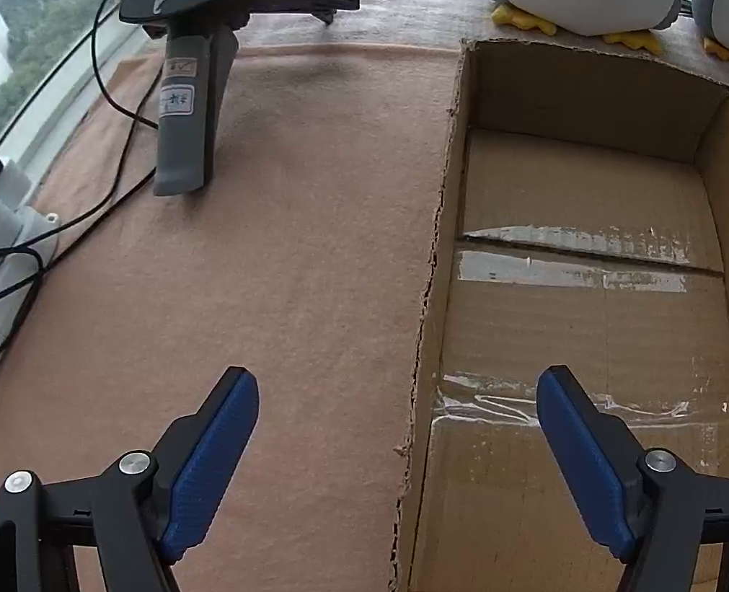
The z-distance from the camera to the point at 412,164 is 23 cm.
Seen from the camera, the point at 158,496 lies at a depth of 7 cm.
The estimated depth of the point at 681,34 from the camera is 25 cm.
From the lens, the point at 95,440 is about 19 cm away.
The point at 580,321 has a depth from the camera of 18 cm.
